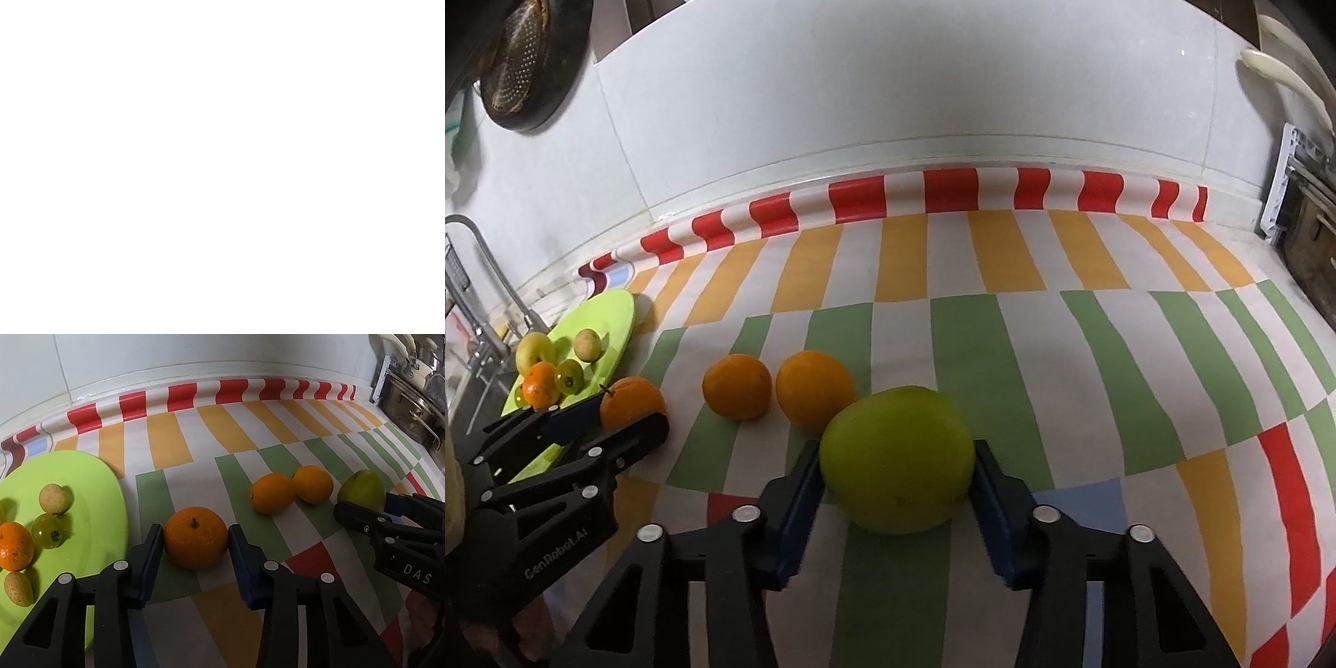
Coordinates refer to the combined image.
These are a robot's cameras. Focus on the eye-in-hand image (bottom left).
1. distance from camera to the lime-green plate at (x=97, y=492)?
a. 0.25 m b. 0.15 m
b
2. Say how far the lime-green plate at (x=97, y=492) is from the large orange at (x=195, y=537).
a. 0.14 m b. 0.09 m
b
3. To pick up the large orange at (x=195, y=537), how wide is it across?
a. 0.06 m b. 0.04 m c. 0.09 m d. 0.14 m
b
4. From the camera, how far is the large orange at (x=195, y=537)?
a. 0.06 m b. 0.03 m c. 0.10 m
c
